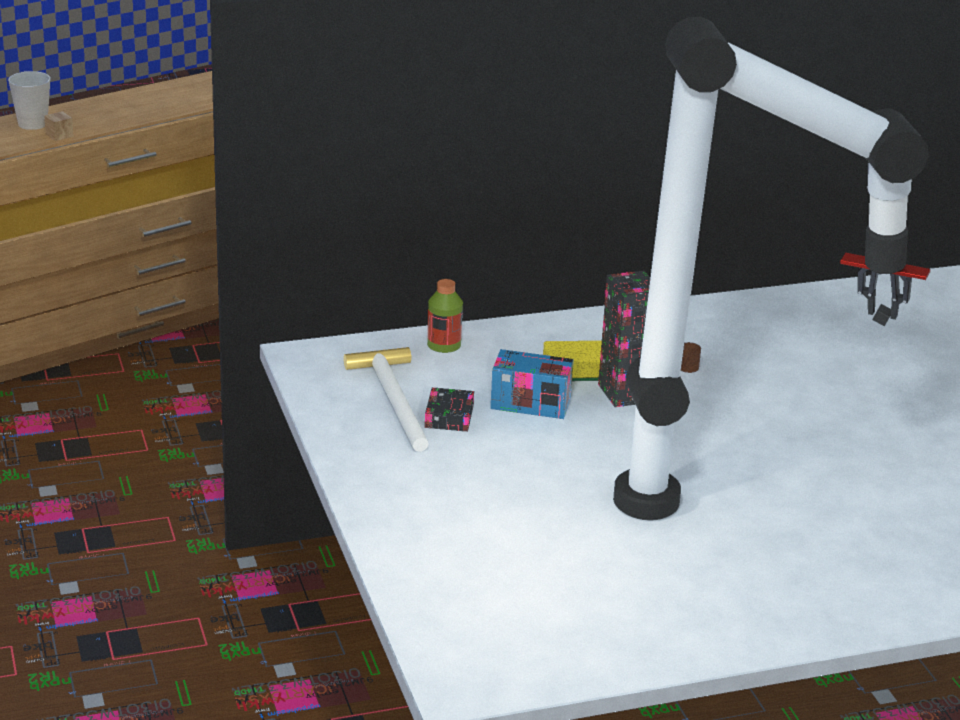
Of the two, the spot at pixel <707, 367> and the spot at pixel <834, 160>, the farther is the spot at pixel <834, 160>.
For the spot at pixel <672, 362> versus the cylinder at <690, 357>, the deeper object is the cylinder at <690, 357>.
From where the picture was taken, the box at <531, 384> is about 3.14 m away.
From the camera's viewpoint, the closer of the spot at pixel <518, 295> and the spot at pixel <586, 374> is the spot at pixel <586, 374>.
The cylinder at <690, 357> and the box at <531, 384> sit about 0.31 m from each other.
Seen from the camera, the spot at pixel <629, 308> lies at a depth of 3.11 m.
